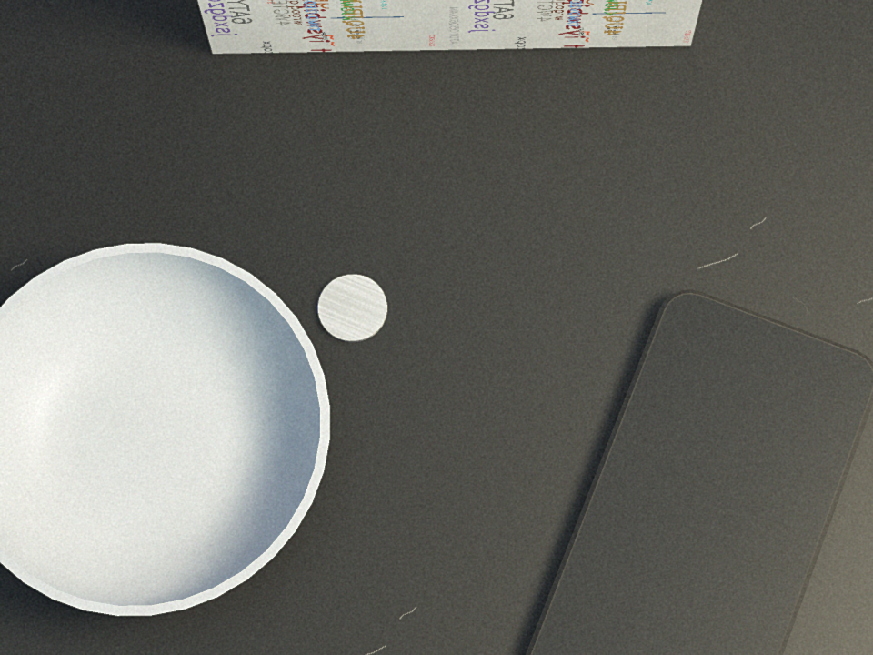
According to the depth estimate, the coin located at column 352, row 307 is 29 inches from the camera.
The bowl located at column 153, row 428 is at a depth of 28 inches.
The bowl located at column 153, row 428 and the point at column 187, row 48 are 5 inches apart.
